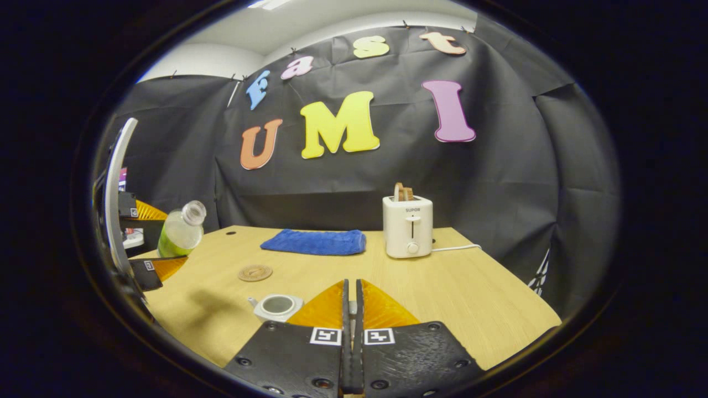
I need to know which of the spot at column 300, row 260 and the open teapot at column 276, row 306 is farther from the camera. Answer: The spot at column 300, row 260
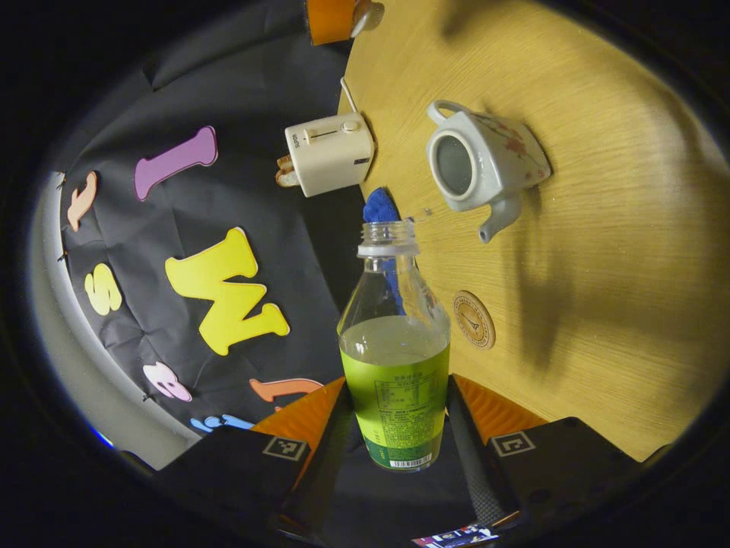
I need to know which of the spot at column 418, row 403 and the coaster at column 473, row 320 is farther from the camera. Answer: The coaster at column 473, row 320
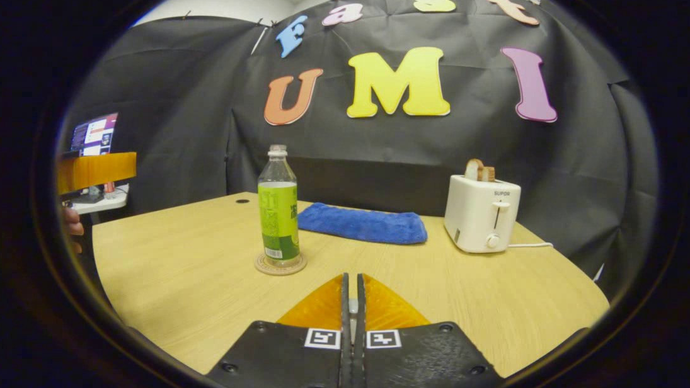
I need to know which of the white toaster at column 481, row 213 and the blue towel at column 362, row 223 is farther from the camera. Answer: The blue towel
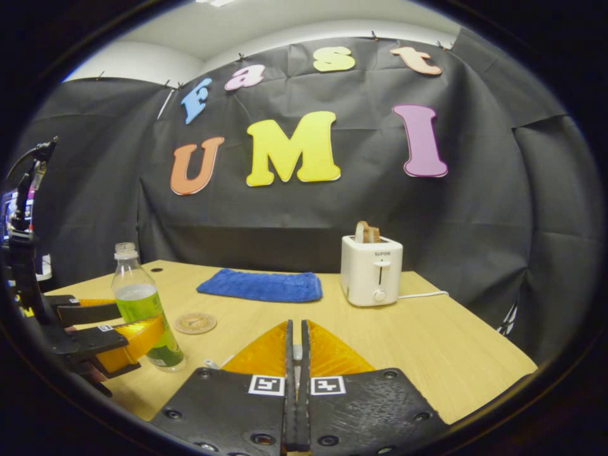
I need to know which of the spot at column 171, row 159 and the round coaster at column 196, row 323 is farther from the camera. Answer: The spot at column 171, row 159
